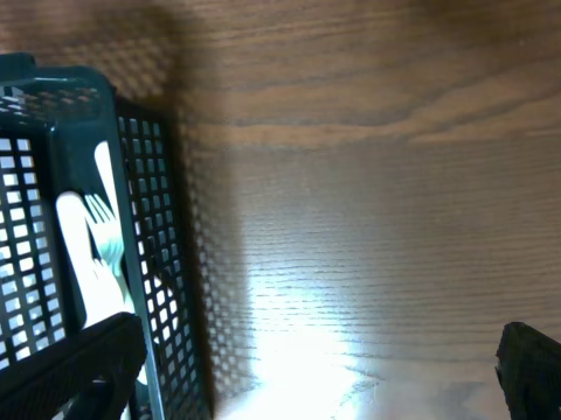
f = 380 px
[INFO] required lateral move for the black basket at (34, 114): left
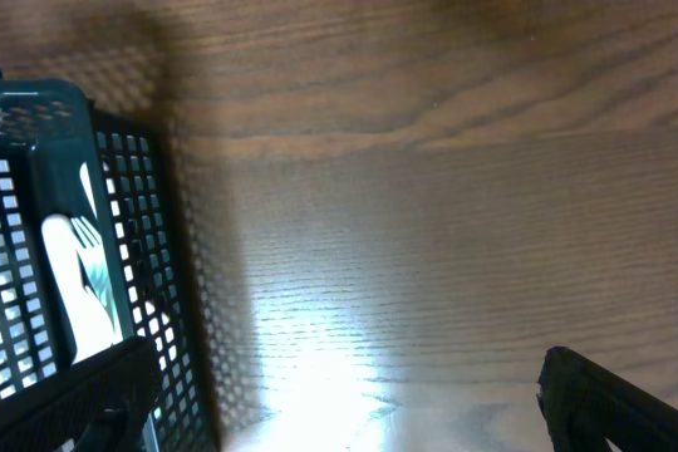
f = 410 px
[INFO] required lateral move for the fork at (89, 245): left
